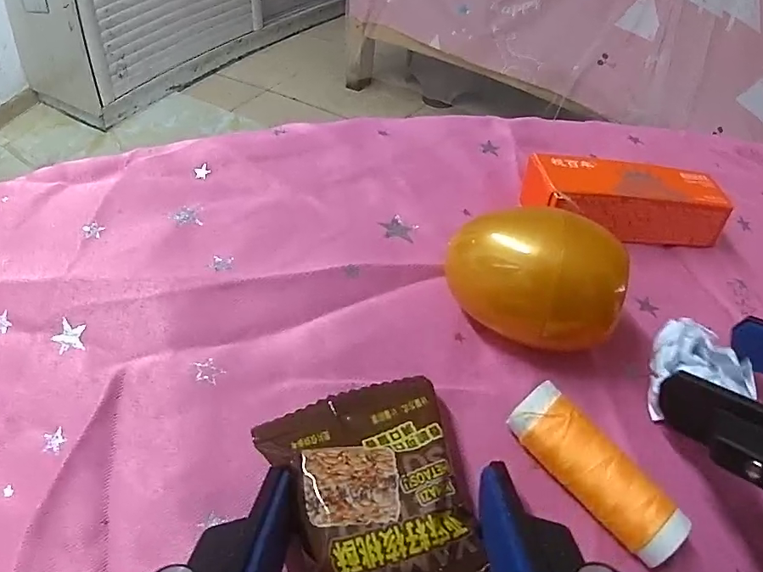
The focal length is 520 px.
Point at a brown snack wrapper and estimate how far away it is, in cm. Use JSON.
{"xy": [388, 524], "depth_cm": 11.1}
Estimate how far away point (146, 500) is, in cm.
12.2
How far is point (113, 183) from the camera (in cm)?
18.8
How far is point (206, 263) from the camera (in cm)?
16.6
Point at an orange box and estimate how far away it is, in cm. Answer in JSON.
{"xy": [661, 205], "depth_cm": 17.6}
